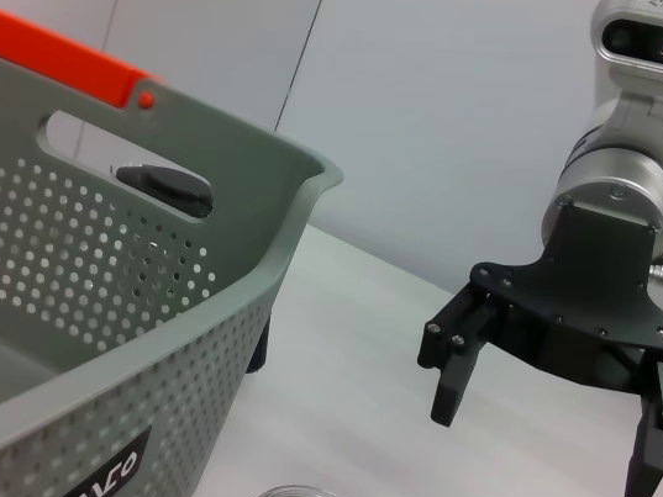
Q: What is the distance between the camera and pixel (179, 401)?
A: Approximately 26.9 cm.
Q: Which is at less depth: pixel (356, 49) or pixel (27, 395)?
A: Pixel (27, 395).
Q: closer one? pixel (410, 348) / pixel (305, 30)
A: Pixel (410, 348).
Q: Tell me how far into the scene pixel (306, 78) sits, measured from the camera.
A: Approximately 91.2 cm.
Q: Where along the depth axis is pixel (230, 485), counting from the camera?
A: Approximately 41.7 cm.
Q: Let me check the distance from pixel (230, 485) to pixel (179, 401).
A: Approximately 16.6 cm.
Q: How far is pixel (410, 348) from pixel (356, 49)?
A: Approximately 38.2 cm.
